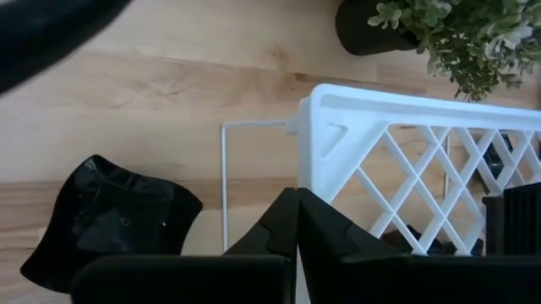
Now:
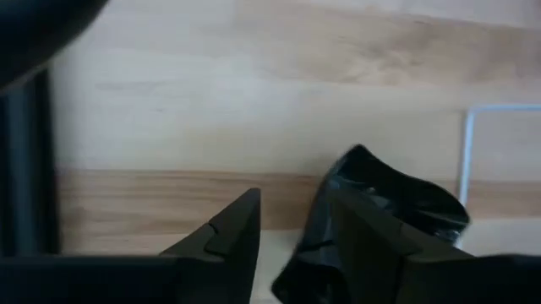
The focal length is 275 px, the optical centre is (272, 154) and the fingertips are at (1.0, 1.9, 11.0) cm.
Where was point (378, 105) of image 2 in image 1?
[144, 125]
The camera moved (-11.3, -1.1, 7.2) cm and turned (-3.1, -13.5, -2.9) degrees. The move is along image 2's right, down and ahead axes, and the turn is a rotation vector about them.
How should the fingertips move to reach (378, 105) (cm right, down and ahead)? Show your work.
In image 1: (144, 125)
Lens distortion: small
Corrected for the turn = (144, 125) rotated by (3.1, 13.5, 2.9) degrees = (217, 108)
Shift in x = 217 - 378 = -161 px
Pixels from centre = 217 - 272 = -55 px
Depth = (focal length * move right - pixels from centre * move ahead) / shift = (275 * (-11.3) - (-55) * 7.2) / (-161) = (-3107.5 - (-396)) / (-161) = -2711.5 / (-161) = 16.8 cm
Right of the camera = (x - centre x) * depth / focal length = (378 - 272) * 16.8 / 275 = 6.5 cm
Down from the camera = (y - centre y) * depth / focal length = (105 - 154) * 16.8 / 275 = -3.0 cm
Offset = (right, down, depth) - fingertips = (6.5, -3.0, 16.8) - (1.0, 1.9, 11.0) = (5.5, -4.9, 5.8) cm
Would closing now pinch that exact spot? no
